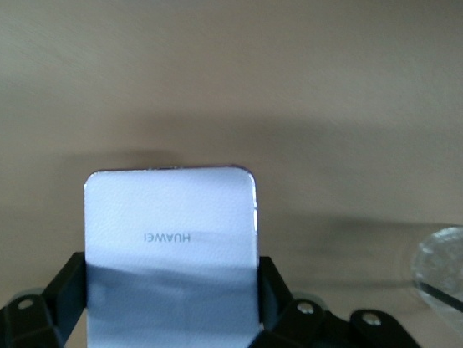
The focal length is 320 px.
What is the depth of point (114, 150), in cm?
19.0
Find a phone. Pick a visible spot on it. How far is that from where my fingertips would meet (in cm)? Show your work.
Where the fingertips would meet: pixel (176, 266), depth ≈ 16.4 cm
Phone: pixel (172, 251), depth ≈ 13.3 cm
Forward = object depth - fingertip depth = 13.3 - 16.4 = -3.1 cm
Right of the fingertips ≈ 0.0 cm
Down from the fingertips ≈ -1.7 cm
Distance = √(forward² + right² + down²) = √((-3.1)² + 0.0² + (-1.7)²) = 3.5 cm
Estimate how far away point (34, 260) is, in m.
0.197
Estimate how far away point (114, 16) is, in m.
0.179
